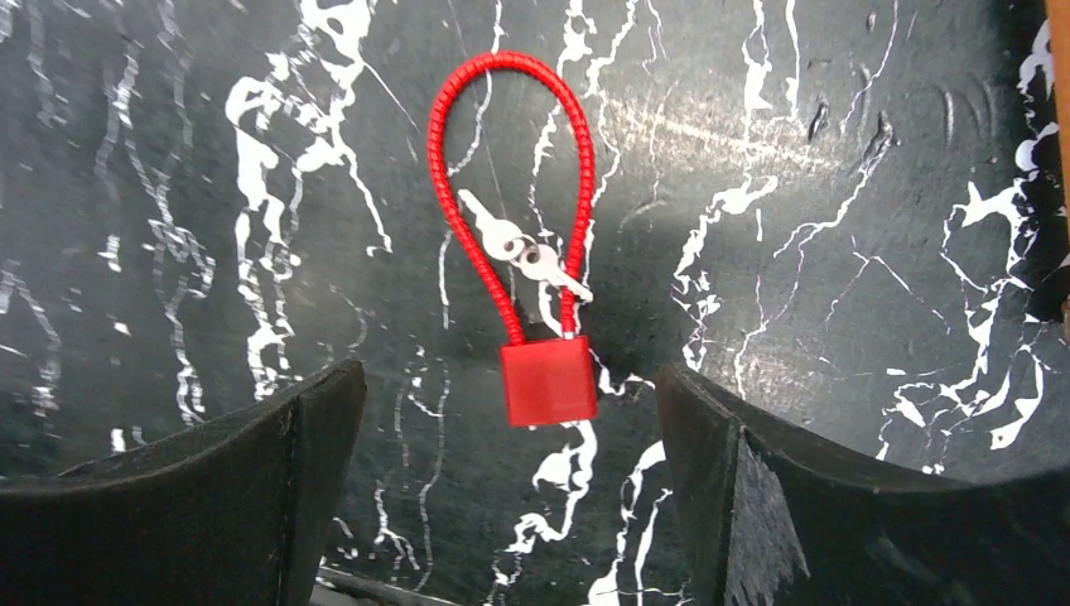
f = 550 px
how wide would u say the padlock seen at (548,371) is
Approximately 3.3 cm
Give an estimate of the distance between the padlock seen at (548,371) and the key seen at (536,264).
Approximately 4.1 cm
